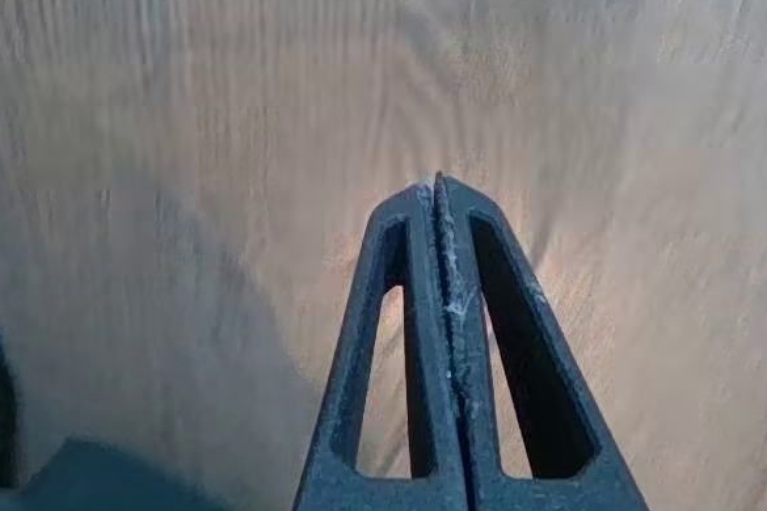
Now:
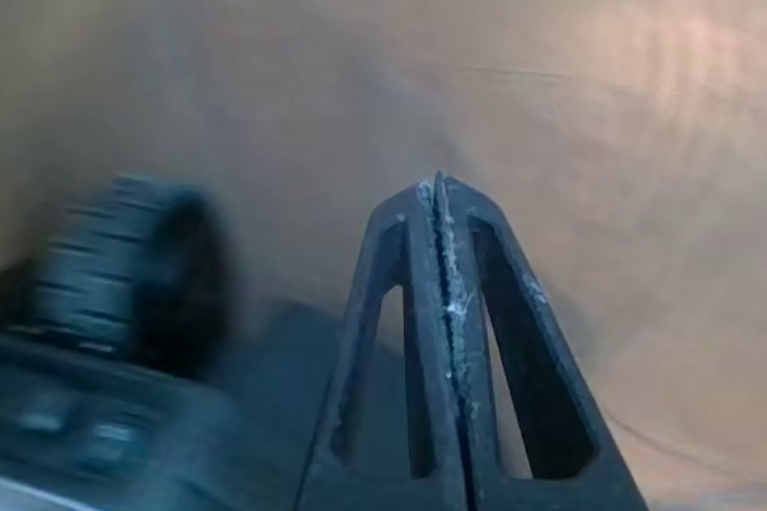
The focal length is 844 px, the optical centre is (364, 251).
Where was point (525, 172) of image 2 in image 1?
[306, 289]
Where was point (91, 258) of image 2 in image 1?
out of view
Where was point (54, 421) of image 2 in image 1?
out of view
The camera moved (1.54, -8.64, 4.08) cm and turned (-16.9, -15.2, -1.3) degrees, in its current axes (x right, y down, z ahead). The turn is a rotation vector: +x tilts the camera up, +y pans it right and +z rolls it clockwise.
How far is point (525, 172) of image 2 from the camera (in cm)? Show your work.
Same point in image 1: (306, 289)
Lens distortion: small
With the camera's turn undone = (306, 289) rotated by (16.9, 15.2, 1.3) degrees = (538, 34)
Shift in y = 34 − 172 = -138 px
Pixels from centre = 34 − 251 = -217 px
Depth = (focal length × move down − pixels from centre × move ahead) ÷ shift = (844 × (-8.64) − (-217) × 4.08) ÷ (-138) = (-7292.16 − (-885.36)) ÷ (-138) = -6406.8 ÷ (-138) = 46.4 cm
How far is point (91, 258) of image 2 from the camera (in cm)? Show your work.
Same point in image 1: out of view, so can't triangulate
Depth ≈ 50.0 cm
